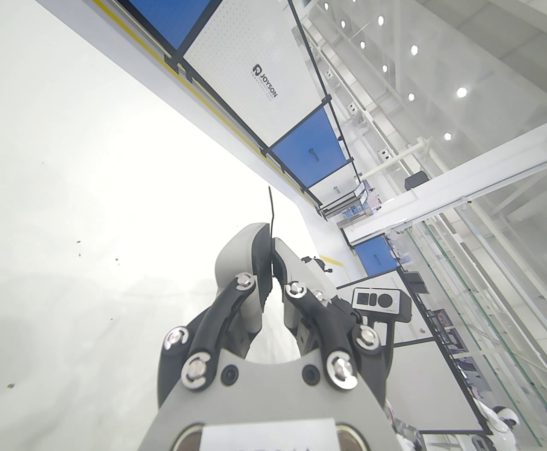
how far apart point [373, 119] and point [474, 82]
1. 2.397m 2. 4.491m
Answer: 1
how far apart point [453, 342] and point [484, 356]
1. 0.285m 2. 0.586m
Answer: 2
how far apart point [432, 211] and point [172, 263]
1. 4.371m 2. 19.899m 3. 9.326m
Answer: 1
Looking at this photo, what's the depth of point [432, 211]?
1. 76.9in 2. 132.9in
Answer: 2
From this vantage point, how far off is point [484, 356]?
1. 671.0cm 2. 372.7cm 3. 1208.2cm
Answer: 2
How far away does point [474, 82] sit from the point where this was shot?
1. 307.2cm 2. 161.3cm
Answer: 1
